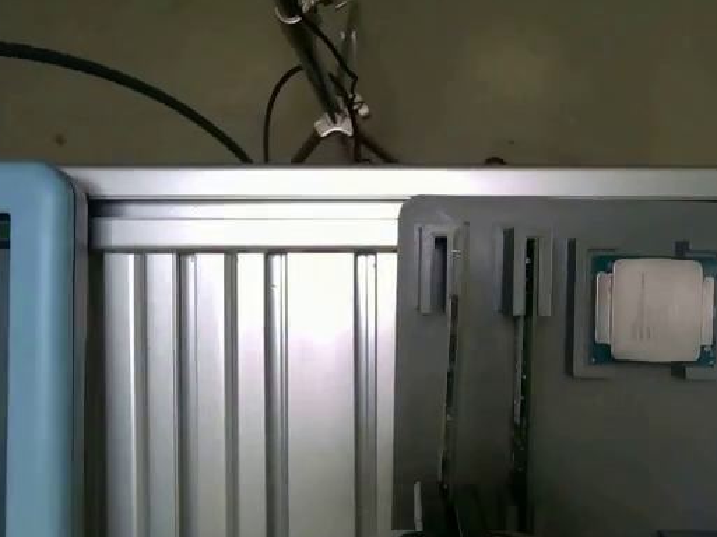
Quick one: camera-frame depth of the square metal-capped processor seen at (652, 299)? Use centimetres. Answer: 22.1
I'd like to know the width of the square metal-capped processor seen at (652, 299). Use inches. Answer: 1.9
